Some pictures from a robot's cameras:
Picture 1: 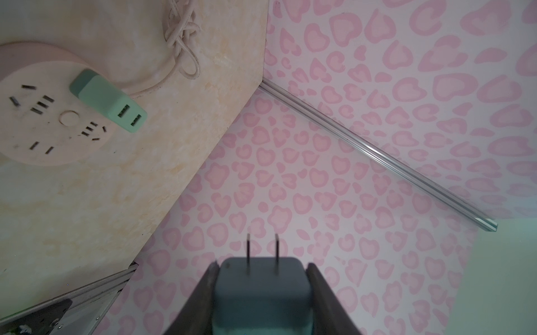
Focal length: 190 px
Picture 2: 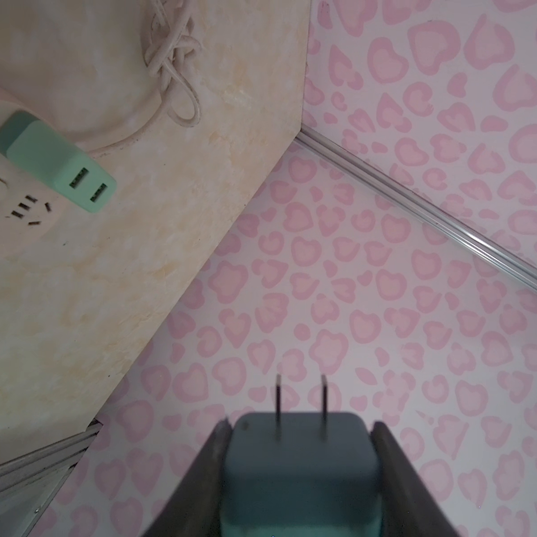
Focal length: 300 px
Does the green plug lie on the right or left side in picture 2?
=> left
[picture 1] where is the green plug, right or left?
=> left
